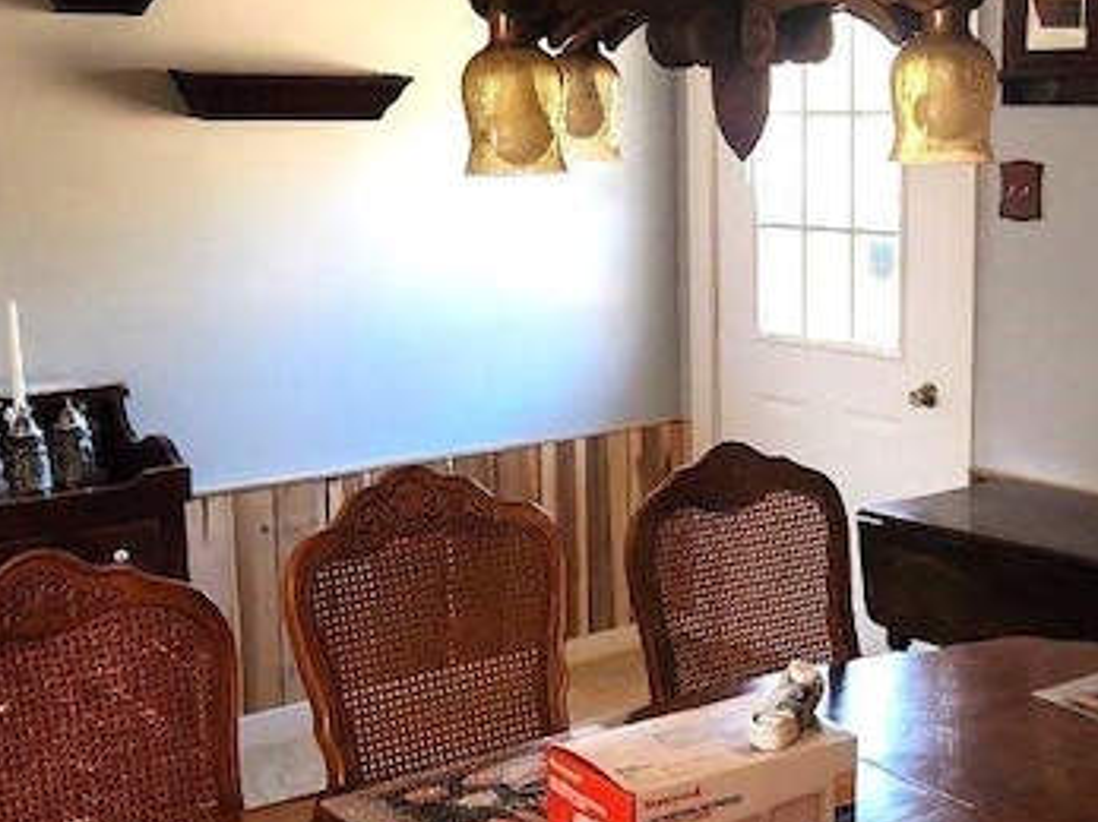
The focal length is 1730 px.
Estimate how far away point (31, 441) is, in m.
3.570
